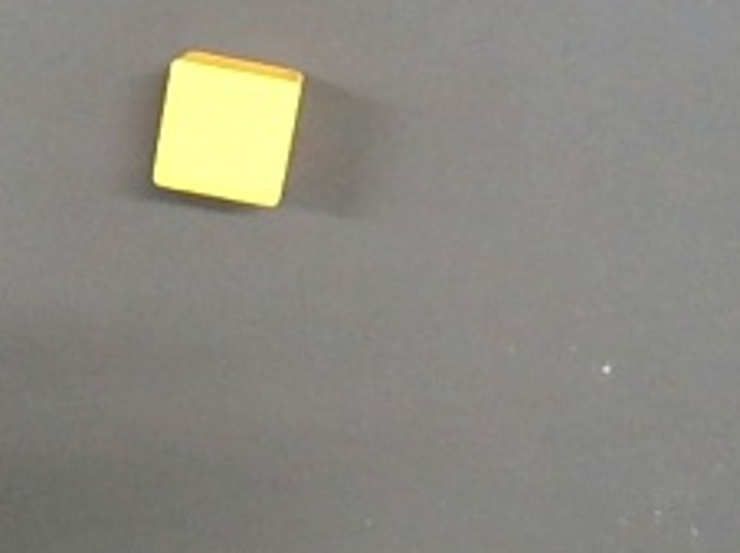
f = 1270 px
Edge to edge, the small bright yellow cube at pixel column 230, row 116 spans 0.049 metres.
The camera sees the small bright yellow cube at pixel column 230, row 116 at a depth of 0.486 metres.
